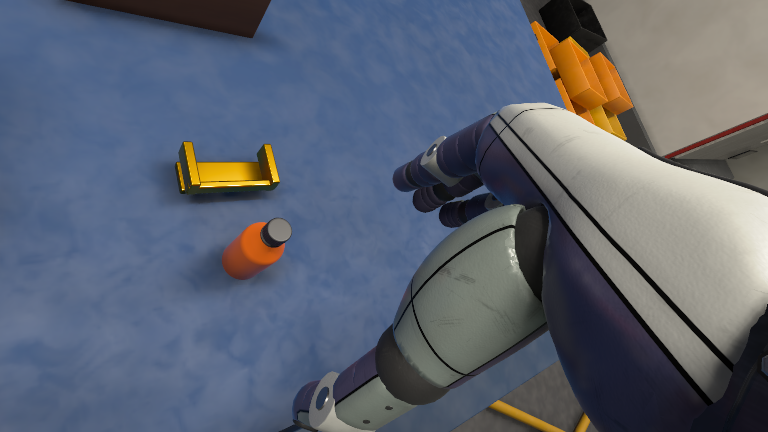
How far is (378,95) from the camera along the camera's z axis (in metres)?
0.672

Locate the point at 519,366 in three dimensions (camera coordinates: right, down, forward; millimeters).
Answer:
(206, 229, 601)

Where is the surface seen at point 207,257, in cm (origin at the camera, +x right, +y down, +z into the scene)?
(-18.7, 4.4, 42.0)

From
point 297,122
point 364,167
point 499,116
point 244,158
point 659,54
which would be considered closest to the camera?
point 499,116

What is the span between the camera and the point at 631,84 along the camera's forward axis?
156.58 inches

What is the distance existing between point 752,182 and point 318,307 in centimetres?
824.9

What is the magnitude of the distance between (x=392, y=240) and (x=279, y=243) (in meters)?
0.247

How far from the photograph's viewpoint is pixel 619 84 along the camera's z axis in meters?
3.415

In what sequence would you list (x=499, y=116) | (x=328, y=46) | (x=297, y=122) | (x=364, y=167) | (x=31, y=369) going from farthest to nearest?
(x=328, y=46)
(x=364, y=167)
(x=297, y=122)
(x=31, y=369)
(x=499, y=116)

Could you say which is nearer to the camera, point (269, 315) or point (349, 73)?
point (269, 315)

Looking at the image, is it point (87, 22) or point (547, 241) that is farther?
point (87, 22)

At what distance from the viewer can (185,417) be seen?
360mm

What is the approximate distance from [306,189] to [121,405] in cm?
29.6

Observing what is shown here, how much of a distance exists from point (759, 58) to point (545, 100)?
357.6 cm

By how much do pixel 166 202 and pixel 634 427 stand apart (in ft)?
1.468

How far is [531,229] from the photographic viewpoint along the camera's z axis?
8.0 centimetres

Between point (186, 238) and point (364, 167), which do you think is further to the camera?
point (364, 167)

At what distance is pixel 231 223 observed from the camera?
17.61 inches

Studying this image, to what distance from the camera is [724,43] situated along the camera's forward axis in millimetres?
3414

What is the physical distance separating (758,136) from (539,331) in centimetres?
559.9

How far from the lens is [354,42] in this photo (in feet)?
2.242

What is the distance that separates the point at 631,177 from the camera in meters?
0.068

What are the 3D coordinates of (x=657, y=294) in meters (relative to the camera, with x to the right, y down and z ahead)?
(0.037, 0.011, 0.054)
